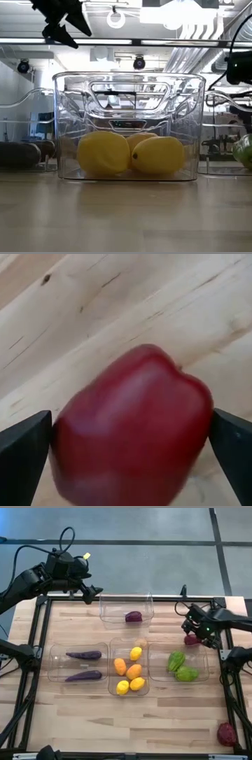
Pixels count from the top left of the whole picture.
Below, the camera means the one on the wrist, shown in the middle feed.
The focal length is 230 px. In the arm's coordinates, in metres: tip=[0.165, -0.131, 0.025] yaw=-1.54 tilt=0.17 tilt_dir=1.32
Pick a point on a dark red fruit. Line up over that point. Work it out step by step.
Dark red fruit: pixel (130, 425)
Spot straight below the gripper: (134, 419)
Error right in the image ~ 0.000 m
Error up in the image ~ 0.005 m (measured parallel to the ground, though from here the point appears below the landing spot)
Image right, in the arm's axes = (cos(yaw), sin(yaw)) = (cos(-1.54), sin(-1.54)) = (0.031, -1.000)
Image up, in the arm's axes = (-sin(yaw), cos(yaw)) = (1.000, 0.031)
Move = error right * image right + error up * image up = 0.000 * (0.031, -1.000) + 0.005 * (1.000, 0.031) = (0.005, 0.000) m
Target = tip + move = (0.165, -0.131) + (0.005, 0.000) = (0.170, -0.131) m
Distance to move = sqrt(0.005**2 + 0.000**2) = 0.005 m
Lined up already (within 0.02 m)? 0.005 < 0.02, so yes
